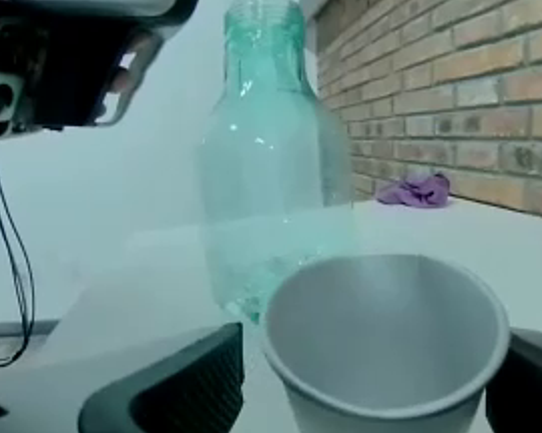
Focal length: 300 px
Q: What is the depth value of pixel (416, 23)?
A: About 0.561 m.
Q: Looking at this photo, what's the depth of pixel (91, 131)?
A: About 1.390 m.
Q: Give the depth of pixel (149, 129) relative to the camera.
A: About 1.430 m.
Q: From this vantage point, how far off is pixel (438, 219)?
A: About 0.423 m.
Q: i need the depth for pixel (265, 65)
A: About 0.201 m.
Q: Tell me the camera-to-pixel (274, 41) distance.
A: About 0.196 m.
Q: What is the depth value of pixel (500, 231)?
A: About 0.333 m.
